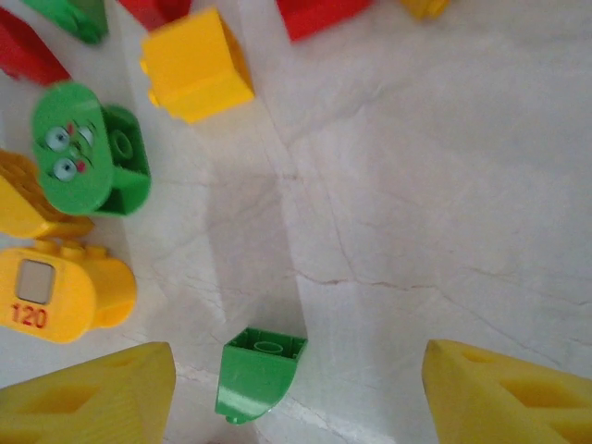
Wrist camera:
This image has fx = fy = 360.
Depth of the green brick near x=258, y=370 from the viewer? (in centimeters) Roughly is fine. 15cm
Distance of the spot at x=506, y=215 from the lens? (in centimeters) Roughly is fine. 16cm
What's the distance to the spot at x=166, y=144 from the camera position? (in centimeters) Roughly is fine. 19cm
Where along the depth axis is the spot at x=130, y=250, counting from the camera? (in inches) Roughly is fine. 8in
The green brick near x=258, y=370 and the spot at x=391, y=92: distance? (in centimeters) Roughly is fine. 14cm
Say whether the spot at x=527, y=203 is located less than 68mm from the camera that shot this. no
